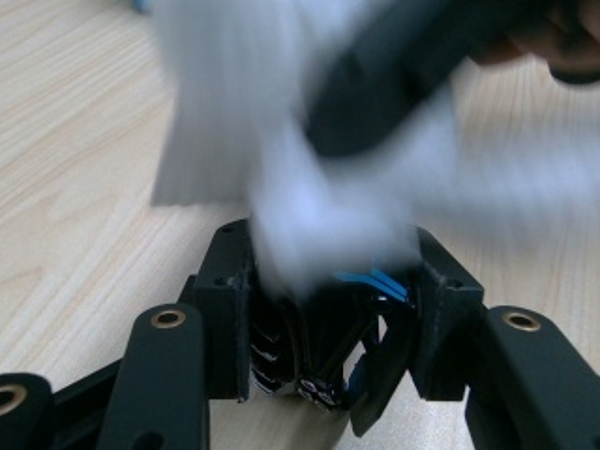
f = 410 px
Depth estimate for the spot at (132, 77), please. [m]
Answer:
0.225 m.
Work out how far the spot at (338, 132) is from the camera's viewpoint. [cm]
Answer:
6.7 cm.
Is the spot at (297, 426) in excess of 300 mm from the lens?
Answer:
No.
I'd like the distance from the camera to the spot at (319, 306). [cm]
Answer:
7.7 cm.
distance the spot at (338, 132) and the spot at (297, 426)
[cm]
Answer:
9.4 cm.
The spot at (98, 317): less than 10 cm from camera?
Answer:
No.
